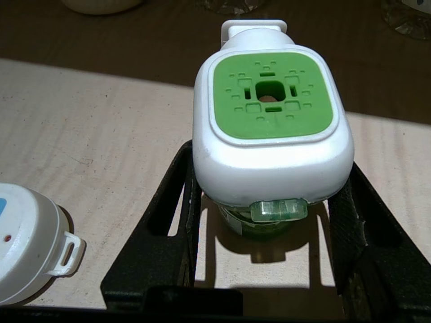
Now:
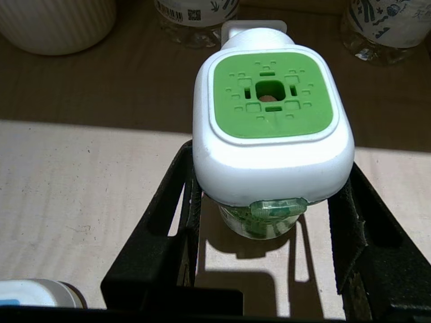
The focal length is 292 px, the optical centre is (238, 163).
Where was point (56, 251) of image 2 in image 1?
[58, 178]
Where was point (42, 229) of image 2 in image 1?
[50, 157]
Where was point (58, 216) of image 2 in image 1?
[67, 148]
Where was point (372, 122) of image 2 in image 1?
[404, 95]
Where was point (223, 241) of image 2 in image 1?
hidden
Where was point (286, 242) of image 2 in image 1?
hidden
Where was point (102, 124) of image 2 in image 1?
[123, 74]
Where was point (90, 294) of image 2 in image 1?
[79, 220]
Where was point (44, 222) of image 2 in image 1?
[53, 151]
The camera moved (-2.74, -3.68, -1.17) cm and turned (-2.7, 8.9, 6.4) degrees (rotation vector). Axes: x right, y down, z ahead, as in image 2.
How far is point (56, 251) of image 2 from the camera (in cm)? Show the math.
Match in image 1: (58, 178)
Lens distortion: small
Corrected for the turn = (58, 178) rotated by (2.7, -8.9, -6.4) degrees = (-9, 190)
Disparity in x = -9 − 56 = -65 px
Pixels from centre = -9 − 238 = -247 px
Depth = (focal length × move right − pixels from centre × move ahead) ÷ disparity = (292 × (-2.74) − (-247) × (-1.17)) ÷ (-65) = (-800.08 − 288.99) ÷ (-65) = -1089.07 ÷ (-65) = 16.8 cm
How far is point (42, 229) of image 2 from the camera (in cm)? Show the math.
Match in image 1: (50, 157)
Lens distortion: small
Corrected for the turn = (50, 157) rotated by (2.7, -8.9, -6.4) degrees = (-22, 168)
Disparity in x = -22 − 42 = -64 px
Pixels from centre = -22 − 238 = -260 px
Depth = (focal length × move right − pixels from centre × move ahead) ÷ disparity = (292 × (-2.74) − (-260) × (-1.17)) ÷ (-64) = (-800.08 − 304.2) ÷ (-64) = -1104.28 ÷ (-64) = 17.3 cm
